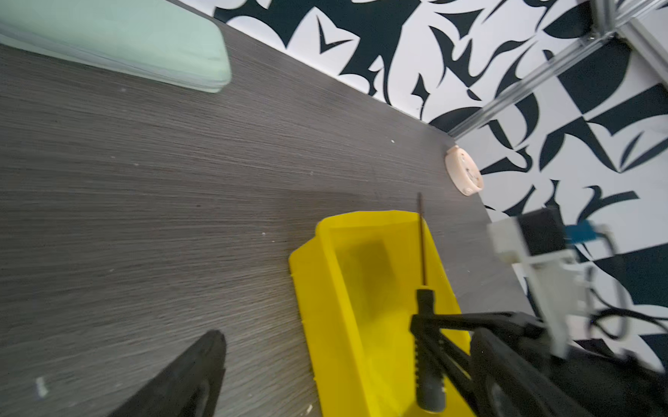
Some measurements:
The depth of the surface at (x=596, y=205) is 0.609 m.
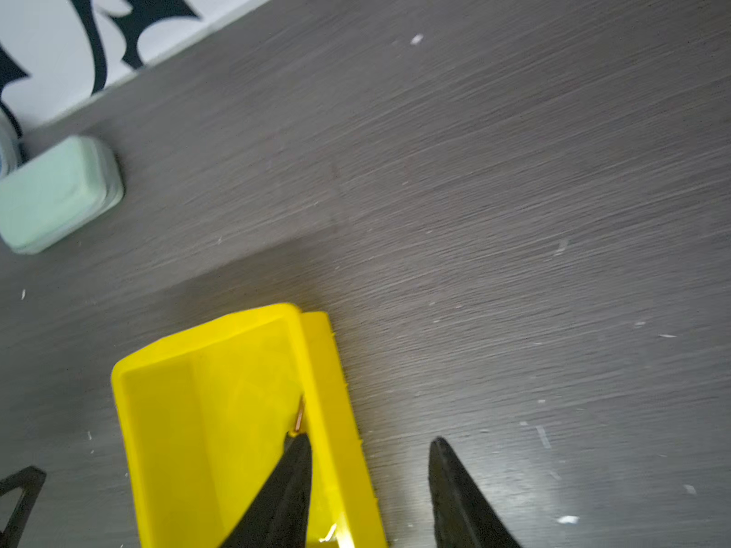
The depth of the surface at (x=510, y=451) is 0.236 m.
